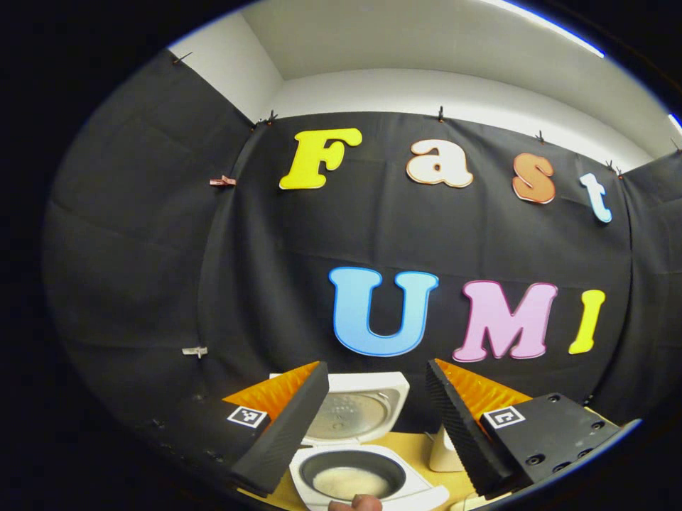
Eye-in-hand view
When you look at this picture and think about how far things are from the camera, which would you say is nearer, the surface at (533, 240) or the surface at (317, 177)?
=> the surface at (533, 240)
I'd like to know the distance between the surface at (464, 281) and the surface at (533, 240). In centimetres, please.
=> 29.8 cm
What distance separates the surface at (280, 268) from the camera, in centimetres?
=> 75.0 cm
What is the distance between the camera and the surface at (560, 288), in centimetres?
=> 49.3 cm
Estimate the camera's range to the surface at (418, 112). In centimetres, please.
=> 77.2 cm
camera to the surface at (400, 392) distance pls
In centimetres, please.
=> 30.9 cm
